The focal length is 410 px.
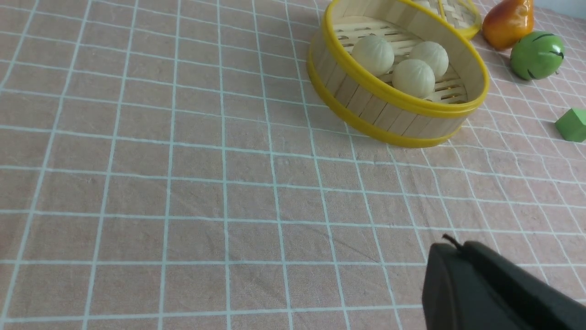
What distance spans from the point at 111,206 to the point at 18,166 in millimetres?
79

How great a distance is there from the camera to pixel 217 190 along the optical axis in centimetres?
38.1

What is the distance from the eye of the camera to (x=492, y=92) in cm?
68.3

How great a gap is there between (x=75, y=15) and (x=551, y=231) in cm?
61.5

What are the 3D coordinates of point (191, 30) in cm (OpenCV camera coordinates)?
(-12.8, -17.1, 50.6)

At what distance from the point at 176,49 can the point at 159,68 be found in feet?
0.128

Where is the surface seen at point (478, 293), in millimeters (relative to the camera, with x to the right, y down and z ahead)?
(40, 27, 91)

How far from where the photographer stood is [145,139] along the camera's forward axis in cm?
38.8

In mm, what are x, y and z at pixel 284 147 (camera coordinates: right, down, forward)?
(-13, -24, 441)

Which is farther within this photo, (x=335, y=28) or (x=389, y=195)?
(x=335, y=28)

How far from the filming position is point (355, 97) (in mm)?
466

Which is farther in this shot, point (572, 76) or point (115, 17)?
point (572, 76)

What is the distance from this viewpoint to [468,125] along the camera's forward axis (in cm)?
59.8

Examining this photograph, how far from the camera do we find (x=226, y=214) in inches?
14.56

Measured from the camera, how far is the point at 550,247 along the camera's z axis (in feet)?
1.640

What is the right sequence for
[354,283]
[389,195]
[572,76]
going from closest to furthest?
[354,283], [389,195], [572,76]

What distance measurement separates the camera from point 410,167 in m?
0.497

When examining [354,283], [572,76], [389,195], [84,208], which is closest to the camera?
[84,208]

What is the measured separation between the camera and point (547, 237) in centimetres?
51.0

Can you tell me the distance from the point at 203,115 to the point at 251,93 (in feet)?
0.238

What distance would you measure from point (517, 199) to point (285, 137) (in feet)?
1.039

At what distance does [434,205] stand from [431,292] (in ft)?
1.264
